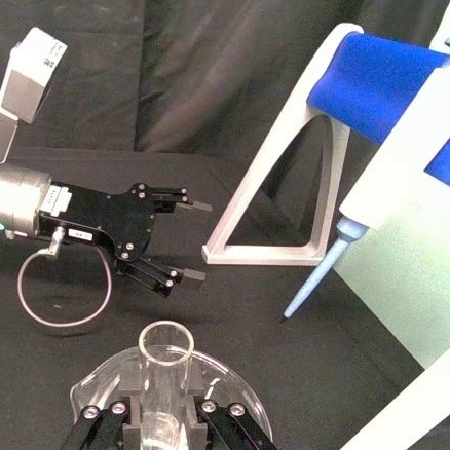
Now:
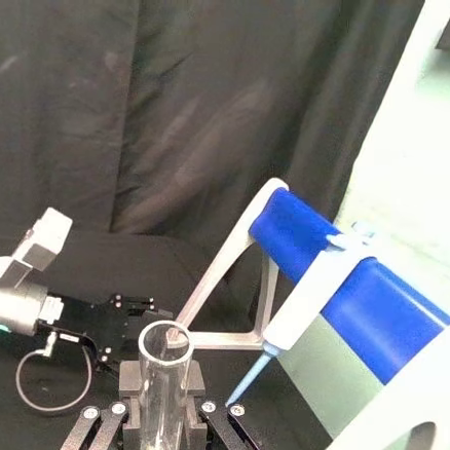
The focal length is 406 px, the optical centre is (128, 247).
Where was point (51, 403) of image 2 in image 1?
[64, 319]
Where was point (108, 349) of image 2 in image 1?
[129, 246]
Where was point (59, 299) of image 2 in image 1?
[65, 189]
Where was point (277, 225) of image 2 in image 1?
[351, 76]
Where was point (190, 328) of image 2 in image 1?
[229, 242]
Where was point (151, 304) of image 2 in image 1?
[184, 196]
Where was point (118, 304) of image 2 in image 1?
[142, 195]
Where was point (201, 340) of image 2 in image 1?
[244, 254]
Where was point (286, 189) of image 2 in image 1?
[360, 32]
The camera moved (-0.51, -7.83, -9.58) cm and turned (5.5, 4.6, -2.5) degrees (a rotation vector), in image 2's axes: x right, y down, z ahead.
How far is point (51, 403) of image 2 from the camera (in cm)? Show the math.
Same point in image 1: (64, 319)
Lens distortion: small
Corrected for the turn = (64, 319) rotated by (-5.5, -4.6, 2.5) degrees = (24, 358)
Parallax in y = 358 − 403 = -45 px
Pixels from centre = 358 − 247 = 111 px
Depth = (focal length × move down − pixels from centre × move ahead) ÷ parallax = (406 × (-7.83) − 111 × (-9.58)) ÷ (-45) = (-3178.98 − (-1063.38)) ÷ (-45) = -2115.6 ÷ (-45) = 47.0 cm
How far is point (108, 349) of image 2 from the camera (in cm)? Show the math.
Same point in image 1: (129, 246)
Lens distortion: small
Corrected for the turn = (129, 246) rotated by (-5.5, -4.6, 2.5) degrees = (95, 284)
Parallax in y = 284 − 349 = -65 px
Pixels from centre = 284 − 247 = 37 px
Depth = (focal length × move down − pixels from centre × move ahead) ÷ parallax = (406 × (-7.83) − 37 × (-9.58)) ÷ (-65) = (-3178.98 − (-354.46)) ÷ (-65) = -2824.52 ÷ (-65) = 43.5 cm
